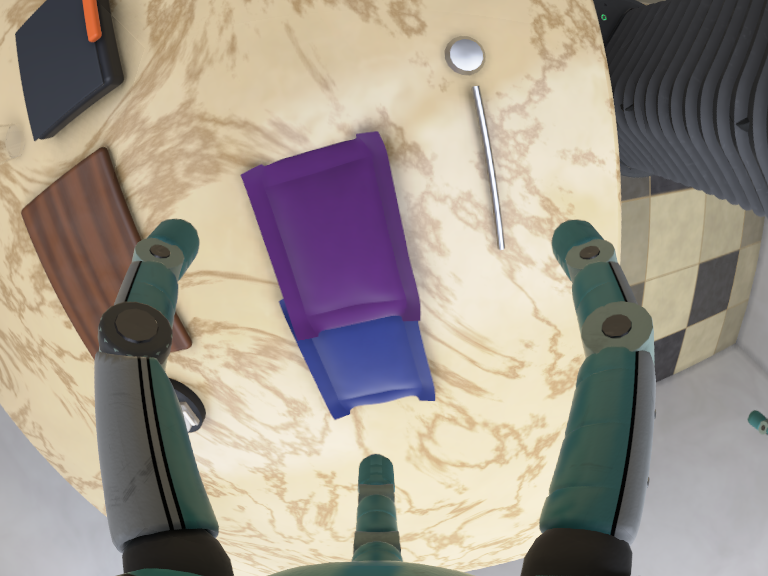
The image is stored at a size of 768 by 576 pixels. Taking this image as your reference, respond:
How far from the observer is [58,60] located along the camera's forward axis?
0.200m

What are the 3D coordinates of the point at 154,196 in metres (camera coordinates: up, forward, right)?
(0.096, 0.310, -0.241)

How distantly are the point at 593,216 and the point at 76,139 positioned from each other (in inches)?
23.13

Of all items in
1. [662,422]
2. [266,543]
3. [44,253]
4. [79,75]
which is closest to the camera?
[79,75]

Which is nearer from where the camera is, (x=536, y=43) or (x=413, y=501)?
(x=536, y=43)

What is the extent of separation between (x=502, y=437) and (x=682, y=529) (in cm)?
134.2

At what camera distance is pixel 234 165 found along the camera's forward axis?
303 millimetres

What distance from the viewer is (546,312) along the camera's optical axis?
384 mm

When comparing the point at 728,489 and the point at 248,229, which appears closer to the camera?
the point at 248,229

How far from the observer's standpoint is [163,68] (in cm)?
25.2

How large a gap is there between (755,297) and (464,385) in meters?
2.260

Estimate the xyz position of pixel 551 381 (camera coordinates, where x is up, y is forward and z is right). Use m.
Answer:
(-0.127, 0.435, 0.228)

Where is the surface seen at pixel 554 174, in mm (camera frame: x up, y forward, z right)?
(113, 312, 169)

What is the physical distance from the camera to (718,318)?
1374mm

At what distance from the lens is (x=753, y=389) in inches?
45.65

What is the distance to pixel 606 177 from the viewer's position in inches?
12.27

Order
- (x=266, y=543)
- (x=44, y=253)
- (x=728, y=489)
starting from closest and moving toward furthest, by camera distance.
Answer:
(x=44, y=253) → (x=266, y=543) → (x=728, y=489)

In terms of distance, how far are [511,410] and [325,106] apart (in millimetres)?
441

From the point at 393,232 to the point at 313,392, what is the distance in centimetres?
23.5

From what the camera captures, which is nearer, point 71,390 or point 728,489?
point 71,390

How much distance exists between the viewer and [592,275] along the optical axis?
0.084 metres

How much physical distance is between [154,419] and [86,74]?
380 millimetres

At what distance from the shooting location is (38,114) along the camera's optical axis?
0.727 ft
